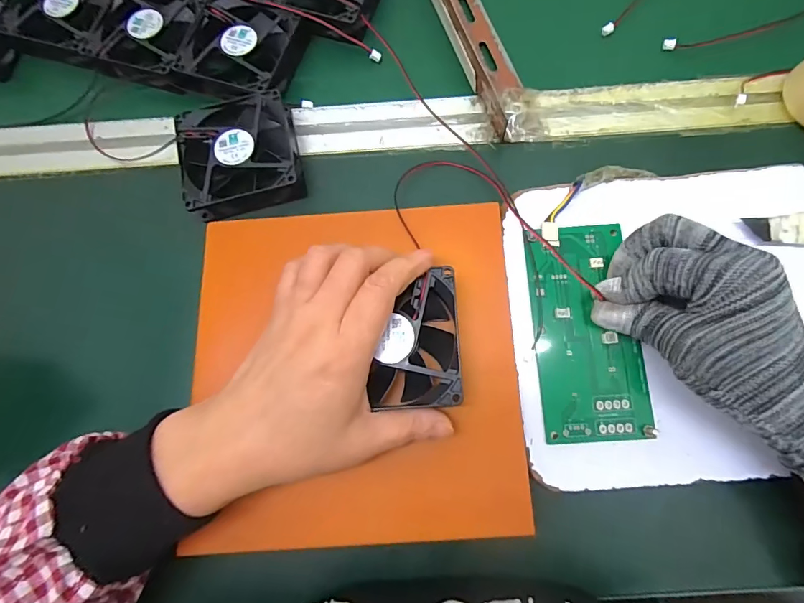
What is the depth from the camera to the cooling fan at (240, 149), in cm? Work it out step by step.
Opposite edges: (180, 171), (297, 143)
Actual span parallel to the image plane ≈ 8.9 cm
Span in pixels = sqrt((297 - 180)^2 + (171 - 143)^2) = 120 px
Focal length ≈ 440 px
Distance from the camera = focal length * actual span / span in pixels = 440 * 8.9 / 120 = 32.6 cm
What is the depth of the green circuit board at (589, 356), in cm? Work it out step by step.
Opposite edges: (575, 227), (601, 442)
Actual span parallel to the image plane ≈ 13.7 cm
Span in pixels = sqrt((601 - 575)^2 + (442 - 227)^2) = 217 px
Distance from the camera = focal length * actual span / span in pixels = 440 * 13.7 / 217 = 27.8 cm
